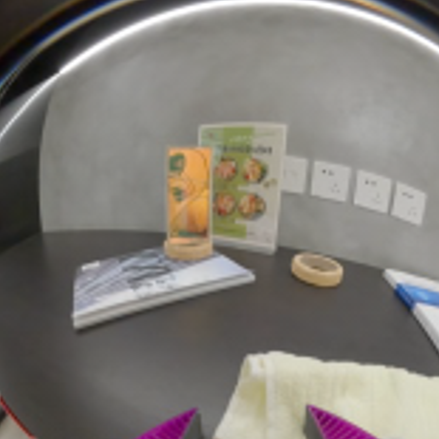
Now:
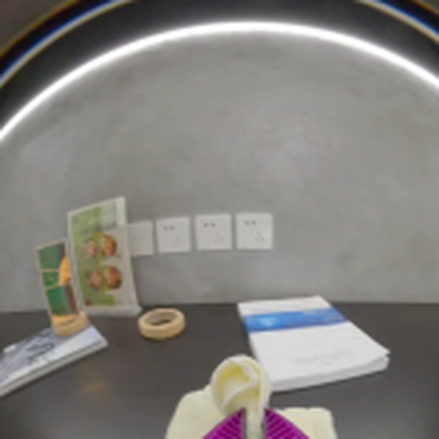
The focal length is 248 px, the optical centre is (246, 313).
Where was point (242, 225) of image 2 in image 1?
[400, 194]
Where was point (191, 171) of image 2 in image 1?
[358, 125]
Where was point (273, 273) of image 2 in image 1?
[415, 249]
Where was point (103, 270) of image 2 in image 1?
[240, 196]
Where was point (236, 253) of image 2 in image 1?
[388, 219]
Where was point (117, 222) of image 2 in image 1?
[273, 148]
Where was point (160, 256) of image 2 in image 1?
[310, 198]
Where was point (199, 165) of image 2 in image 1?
[367, 123]
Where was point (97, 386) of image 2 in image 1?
[266, 330]
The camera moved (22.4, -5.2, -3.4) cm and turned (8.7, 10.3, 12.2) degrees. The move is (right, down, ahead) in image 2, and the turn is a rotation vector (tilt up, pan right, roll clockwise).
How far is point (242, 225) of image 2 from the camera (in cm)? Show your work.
In image 1: (400, 194)
Lens distortion: too large to triangulate
Depth by eye ≈ 58.1 cm
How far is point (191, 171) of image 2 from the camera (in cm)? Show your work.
In image 1: (358, 125)
Lens distortion: too large to triangulate
Depth by eye ≈ 52.9 cm
